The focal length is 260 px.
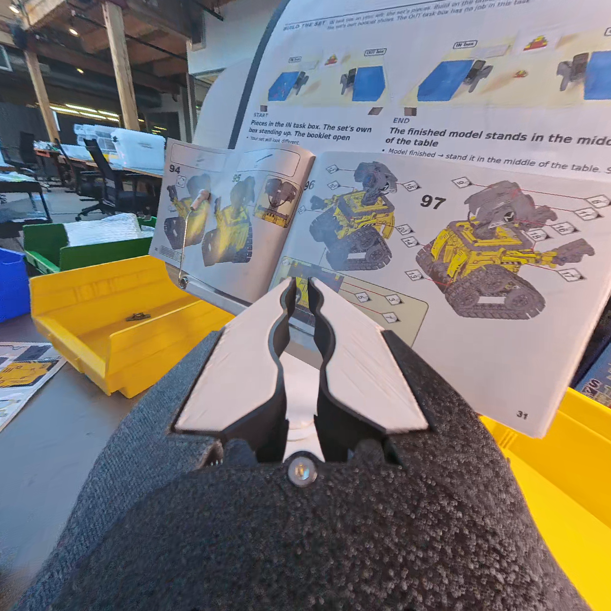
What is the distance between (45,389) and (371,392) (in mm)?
423

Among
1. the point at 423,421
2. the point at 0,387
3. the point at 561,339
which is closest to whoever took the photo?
the point at 423,421

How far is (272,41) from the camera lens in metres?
0.232

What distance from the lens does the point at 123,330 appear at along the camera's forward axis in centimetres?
26.7

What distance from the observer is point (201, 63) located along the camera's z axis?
4.741m

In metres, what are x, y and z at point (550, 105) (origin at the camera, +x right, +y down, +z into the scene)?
(0.130, -0.106, 0.137)

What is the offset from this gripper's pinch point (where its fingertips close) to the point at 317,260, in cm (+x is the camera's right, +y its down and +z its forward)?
(0.8, -1.7, 2.5)

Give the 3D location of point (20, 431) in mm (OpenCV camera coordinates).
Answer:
(-295, 130, 265)

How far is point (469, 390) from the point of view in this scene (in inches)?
5.19

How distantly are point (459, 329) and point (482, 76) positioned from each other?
15.2 cm

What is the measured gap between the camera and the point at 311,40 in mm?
213

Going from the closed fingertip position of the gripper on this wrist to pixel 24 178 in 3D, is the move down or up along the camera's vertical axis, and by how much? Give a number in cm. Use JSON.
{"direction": "up", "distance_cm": 88.1}

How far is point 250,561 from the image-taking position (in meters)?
0.041

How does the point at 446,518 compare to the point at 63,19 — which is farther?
the point at 63,19

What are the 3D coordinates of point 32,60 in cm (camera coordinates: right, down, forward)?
(-530.7, -475.1, 498.0)

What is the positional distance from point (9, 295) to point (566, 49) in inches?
27.02

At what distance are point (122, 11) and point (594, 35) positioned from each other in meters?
6.781

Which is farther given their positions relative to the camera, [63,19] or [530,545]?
[63,19]

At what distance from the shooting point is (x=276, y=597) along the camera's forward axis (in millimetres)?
38

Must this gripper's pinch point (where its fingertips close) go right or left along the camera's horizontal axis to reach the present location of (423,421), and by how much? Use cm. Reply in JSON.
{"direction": "right", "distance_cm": 3.0}

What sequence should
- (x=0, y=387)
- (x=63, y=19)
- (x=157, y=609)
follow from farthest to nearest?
1. (x=63, y=19)
2. (x=0, y=387)
3. (x=157, y=609)

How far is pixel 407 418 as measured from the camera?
0.066 m

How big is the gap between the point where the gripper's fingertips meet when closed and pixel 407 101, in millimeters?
142

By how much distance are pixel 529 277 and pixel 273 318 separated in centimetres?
13.0

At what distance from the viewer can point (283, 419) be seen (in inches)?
11.30

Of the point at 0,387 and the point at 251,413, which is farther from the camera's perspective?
the point at 0,387
